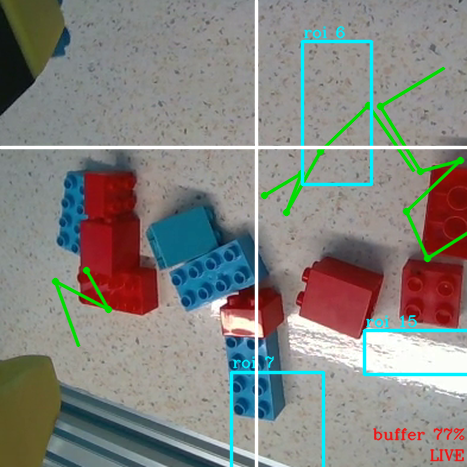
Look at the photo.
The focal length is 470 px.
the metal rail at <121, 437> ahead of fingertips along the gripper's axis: 0.205 m.
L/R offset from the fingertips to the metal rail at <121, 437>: Left: 0.129 m.
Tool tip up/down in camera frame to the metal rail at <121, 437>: Down.
